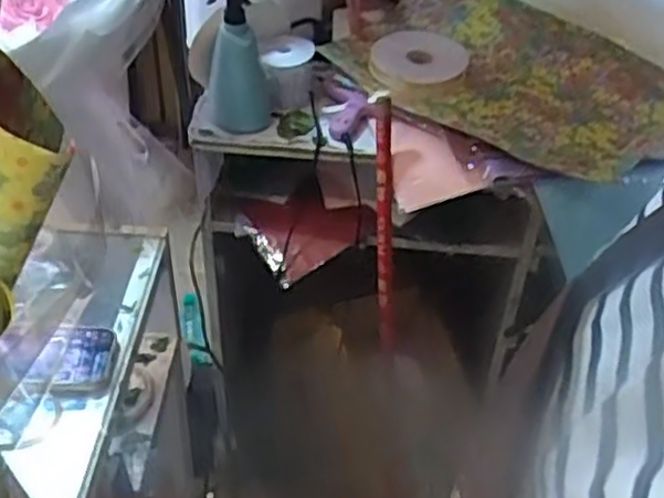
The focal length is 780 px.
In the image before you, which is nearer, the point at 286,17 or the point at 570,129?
the point at 570,129

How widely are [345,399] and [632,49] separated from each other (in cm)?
75.7

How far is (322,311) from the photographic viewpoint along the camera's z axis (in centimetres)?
153.8

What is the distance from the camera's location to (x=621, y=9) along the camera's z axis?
1305mm

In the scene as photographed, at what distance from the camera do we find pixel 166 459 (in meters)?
0.858

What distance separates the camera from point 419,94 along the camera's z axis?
45.15 inches

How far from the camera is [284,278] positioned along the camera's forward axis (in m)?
1.205

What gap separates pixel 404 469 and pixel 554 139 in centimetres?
70.2

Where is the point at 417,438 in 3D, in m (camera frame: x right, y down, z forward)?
(0.156, 0.350, 1.449)

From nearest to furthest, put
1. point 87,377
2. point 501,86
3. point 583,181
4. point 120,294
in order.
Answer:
point 87,377 < point 120,294 < point 583,181 < point 501,86

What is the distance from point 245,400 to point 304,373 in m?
0.129

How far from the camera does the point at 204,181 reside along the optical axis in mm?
1202

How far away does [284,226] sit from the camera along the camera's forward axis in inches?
47.47

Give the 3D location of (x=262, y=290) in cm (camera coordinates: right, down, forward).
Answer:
(-13.0, 7.8, 145.2)

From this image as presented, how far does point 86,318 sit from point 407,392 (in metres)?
0.766

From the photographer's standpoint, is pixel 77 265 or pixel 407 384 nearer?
pixel 77 265

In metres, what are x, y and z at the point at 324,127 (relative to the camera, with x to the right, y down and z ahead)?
(-0.011, -0.177, 1.133)

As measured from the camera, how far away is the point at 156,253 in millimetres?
875

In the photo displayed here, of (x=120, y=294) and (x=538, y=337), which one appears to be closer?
(x=120, y=294)

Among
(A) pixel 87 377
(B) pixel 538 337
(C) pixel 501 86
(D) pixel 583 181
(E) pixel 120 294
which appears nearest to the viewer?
(A) pixel 87 377

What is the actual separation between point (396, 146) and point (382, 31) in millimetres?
278

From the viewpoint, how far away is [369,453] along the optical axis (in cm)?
144.8

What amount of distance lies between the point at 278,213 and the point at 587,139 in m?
0.463
